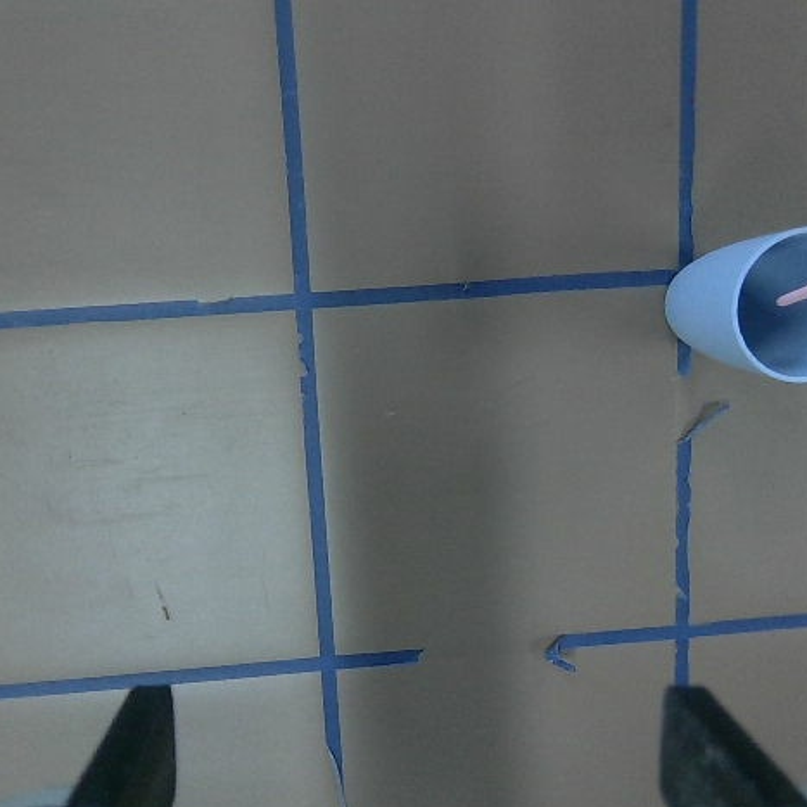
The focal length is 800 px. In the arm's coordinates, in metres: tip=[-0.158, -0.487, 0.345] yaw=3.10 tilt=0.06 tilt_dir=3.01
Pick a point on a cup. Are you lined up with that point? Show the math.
Cup: at (723, 311)
Going straight down, the gripper lands at: (340, 444)
Gap right in the image ≈ 0.194 m
Gap up in the image ≈ 0.077 m
Image right, in the arm's axes = (cos(yaw), sin(yaw)) = (cos(3.10), sin(3.10)) = (-0.999, 0.042)
Image up, in the arm's axes = (-sin(yaw), cos(yaw)) = (-0.042, -0.999)
Move = gap right * image right + gap up * image up = 0.194 * (-0.999, 0.042) + 0.077 * (-0.042, -0.999) = (-0.197, -0.069) m
Goal = tip + move = (-0.158, -0.487) + (-0.197, -0.069) = (-0.355, -0.556) m
Length of the move = sqrt((-0.197)^2 + (-0.069)^2) = 0.209 m
Lined up (within 0.02 m)? 0.209 >= 0.02, so no
